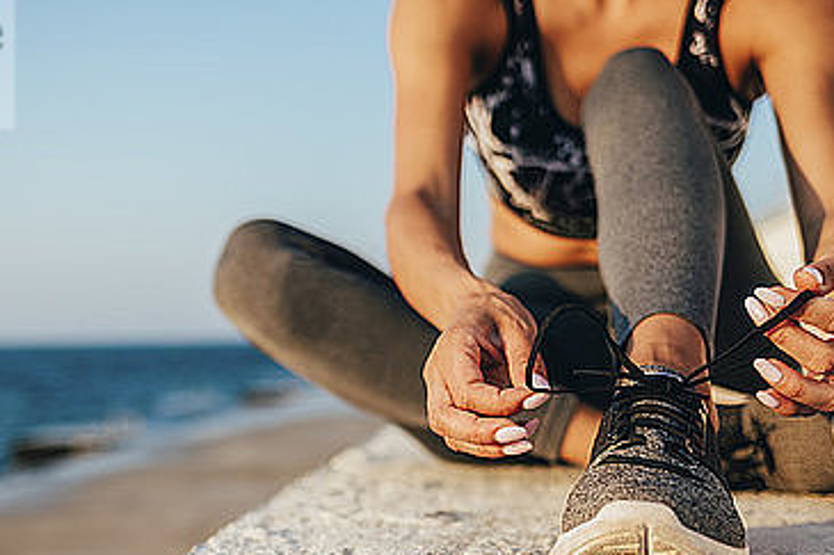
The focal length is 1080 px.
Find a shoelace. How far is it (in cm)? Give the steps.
Pixel: (634, 368)
Opposite edges: (528, 371), (814, 295)
Size in the image = sqrt((814 - 528)**2 + (371 - 295)**2) = 296 px
True size ~ 15.6 cm
Distance from the camera = focal length * true size / size in the image = 1080 * 15.6 / 296 = 56.9 cm
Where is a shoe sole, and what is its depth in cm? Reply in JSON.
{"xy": [650, 551], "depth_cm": 50.7}
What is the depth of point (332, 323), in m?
0.84
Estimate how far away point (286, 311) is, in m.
0.84
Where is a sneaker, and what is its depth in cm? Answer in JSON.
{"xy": [656, 476], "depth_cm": 51.3}
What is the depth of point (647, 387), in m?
0.56
